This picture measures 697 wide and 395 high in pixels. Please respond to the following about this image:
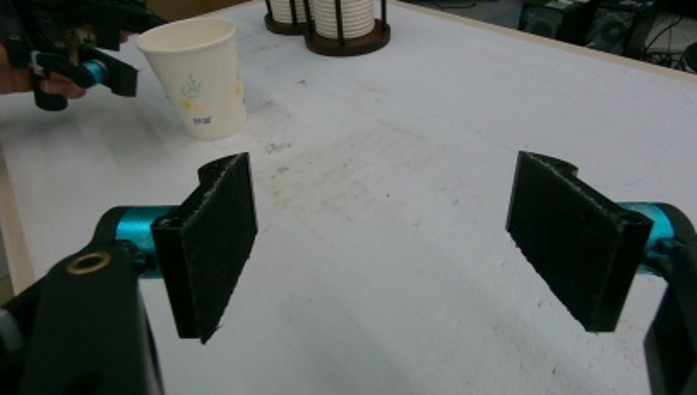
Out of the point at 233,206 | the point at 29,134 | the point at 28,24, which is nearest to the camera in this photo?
the point at 233,206

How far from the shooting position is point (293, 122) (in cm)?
32.8

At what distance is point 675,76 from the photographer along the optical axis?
342 mm

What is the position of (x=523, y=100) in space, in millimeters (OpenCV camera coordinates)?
(157, -88, 330)

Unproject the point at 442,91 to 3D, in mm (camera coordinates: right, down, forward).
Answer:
(89, -101, 351)

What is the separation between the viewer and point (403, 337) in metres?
0.18

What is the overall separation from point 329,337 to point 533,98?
10.99 inches

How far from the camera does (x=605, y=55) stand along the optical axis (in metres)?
0.39

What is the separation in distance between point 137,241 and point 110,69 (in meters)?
0.25

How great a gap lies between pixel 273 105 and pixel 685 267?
1.085 feet

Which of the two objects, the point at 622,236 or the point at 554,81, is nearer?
the point at 622,236

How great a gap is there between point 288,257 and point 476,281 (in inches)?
4.18

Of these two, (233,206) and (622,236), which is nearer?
(622,236)

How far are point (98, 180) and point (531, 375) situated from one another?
12.35 inches

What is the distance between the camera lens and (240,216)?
0.10 metres

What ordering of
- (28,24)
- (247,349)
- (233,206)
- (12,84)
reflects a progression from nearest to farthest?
(233,206) → (247,349) → (28,24) → (12,84)

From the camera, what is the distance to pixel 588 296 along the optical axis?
8.0 cm

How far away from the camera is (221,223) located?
90 millimetres

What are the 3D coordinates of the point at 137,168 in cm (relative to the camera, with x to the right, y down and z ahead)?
(-16.6, -2.3, 29.4)

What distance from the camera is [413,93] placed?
0.35 metres

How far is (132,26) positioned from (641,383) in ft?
1.36

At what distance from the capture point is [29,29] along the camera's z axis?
266mm

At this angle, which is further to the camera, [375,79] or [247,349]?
[375,79]
